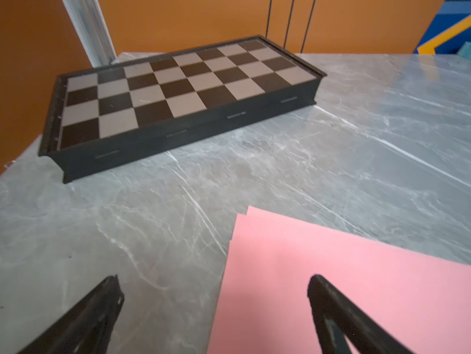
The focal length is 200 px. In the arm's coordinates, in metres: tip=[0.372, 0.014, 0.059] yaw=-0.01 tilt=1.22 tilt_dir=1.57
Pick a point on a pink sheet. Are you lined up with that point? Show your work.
Pink sheet: pixel (434, 300)
Spot straight below the gripper: (216, 307)
Error right in the image ≈ 0.140 m
Error up in the image ≈ 0.003 m
Image right, in the arm's axes = (cos(yaw), sin(yaw)) = (cos(-0.01), sin(-0.01)) = (1.000, -0.010)
Image up, in the arm's axes = (-sin(yaw), cos(yaw)) = (0.010, 1.000)
Move = error right × image right + error up × image up = 0.140 × (1.000, -0.010) + 0.003 × (0.010, 1.000) = (0.140, 0.002) m
Target = tip + move = (0.372, 0.014) + (0.140, 0.002) = (0.512, 0.016) m
Length of the move = √(0.140² + 0.002²) = 0.140 m
Lined up (within 0.02 m)? 0.140 ≥ 0.02, so no
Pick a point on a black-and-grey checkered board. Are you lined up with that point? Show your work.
Black-and-grey checkered board: pixel (118, 100)
Spot straight below the gripper: (216, 307)
Error right in the image ≈ -0.108 m
Error up in the image ≈ 0.181 m
Image right, in the arm's axes = (cos(yaw), sin(yaw)) = (cos(-0.01), sin(-0.01)) = (1.000, -0.010)
Image up, in the arm's axes = (-sin(yaw), cos(yaw)) = (0.010, 1.000)
Move = error right × image right + error up × image up = -0.108 × (1.000, -0.010) + 0.181 × (0.010, 1.000) = (-0.106, 0.182) m
Target = tip + move = (0.372, 0.014) + (-0.106, 0.182) = (0.266, 0.196) m
Length of the move = √((-0.106)² + 0.182²) = 0.211 m
Lined up (within 0.02 m)? 0.211 ≥ 0.02, so no
